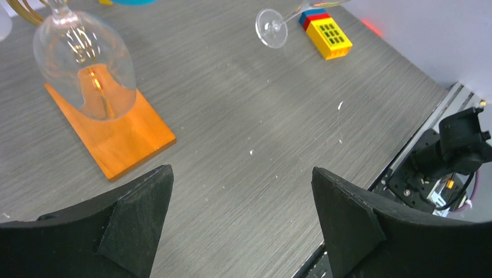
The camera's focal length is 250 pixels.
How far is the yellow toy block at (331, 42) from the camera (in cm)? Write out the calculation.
True span: about 10.4 cm
Edges: (316, 20), (341, 55)
Span in pixels = sqrt((341 - 316)^2 + (55 - 20)^2) = 43 px
Depth = focal length * true span / span in pixels = 250 * 10.4 / 43 = 60.5 cm
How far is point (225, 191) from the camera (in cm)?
41.5
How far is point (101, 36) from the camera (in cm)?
19.5
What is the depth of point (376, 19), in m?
0.690
